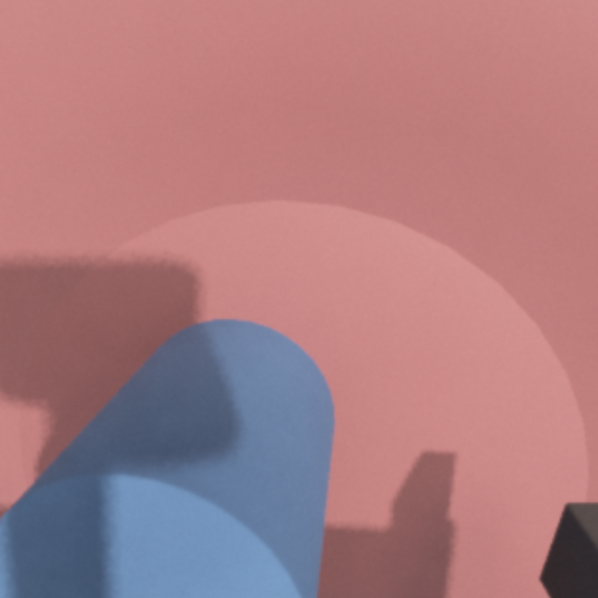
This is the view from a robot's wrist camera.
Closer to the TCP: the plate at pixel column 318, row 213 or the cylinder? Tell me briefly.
Nearer: the cylinder

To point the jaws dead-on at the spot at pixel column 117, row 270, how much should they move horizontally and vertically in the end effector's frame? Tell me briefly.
The offset is 24 mm left and 23 mm up.

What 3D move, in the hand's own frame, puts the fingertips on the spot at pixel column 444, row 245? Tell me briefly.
Looks like 45 mm right, 34 mm up and 48 mm forward.

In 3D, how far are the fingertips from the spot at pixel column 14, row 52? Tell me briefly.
95 mm from the fingertips.

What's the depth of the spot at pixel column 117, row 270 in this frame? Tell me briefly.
Approximately 142 mm.

